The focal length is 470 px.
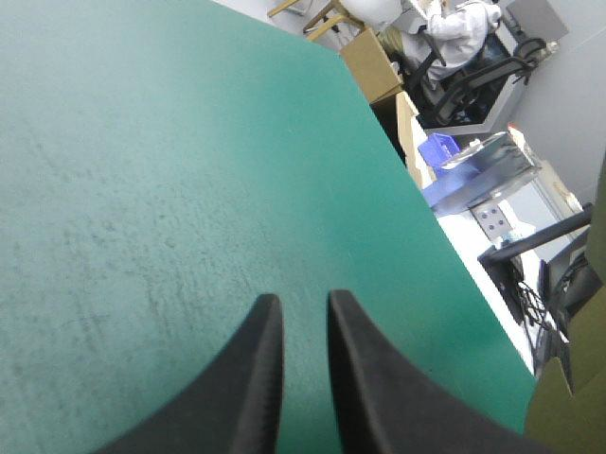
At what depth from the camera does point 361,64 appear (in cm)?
129.6

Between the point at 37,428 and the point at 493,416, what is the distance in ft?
1.90

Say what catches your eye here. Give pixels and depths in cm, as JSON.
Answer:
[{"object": "teal-green cover", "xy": [143, 189], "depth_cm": 39.5}]

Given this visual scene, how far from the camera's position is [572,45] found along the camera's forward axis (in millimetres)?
3426

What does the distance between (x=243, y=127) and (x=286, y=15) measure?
300.9 cm

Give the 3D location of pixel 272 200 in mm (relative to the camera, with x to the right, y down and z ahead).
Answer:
(-30, -3, 519)

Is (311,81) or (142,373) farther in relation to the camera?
(311,81)

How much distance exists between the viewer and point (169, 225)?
0.39m

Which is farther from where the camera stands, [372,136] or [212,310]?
[372,136]

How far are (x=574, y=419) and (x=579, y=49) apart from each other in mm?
3741

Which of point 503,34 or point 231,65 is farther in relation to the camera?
point 503,34

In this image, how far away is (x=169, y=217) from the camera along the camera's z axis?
0.40 meters

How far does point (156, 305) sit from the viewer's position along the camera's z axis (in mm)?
345

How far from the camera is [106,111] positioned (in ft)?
1.35

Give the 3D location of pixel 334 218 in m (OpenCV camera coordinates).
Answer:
(0.045, 0.019, 0.601)

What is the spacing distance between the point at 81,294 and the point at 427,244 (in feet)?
1.96

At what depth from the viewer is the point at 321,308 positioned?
48.3 cm

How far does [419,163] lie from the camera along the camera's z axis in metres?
1.69
